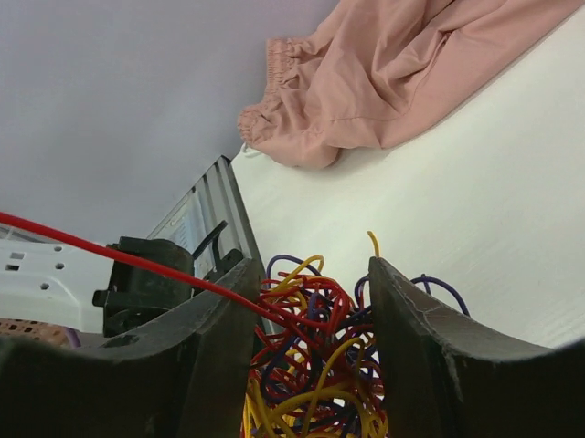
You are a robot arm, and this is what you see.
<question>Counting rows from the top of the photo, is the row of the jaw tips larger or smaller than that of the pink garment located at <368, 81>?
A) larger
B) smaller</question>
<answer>A</answer>
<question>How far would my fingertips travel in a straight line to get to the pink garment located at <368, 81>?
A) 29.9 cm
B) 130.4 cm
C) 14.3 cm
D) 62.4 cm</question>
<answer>A</answer>
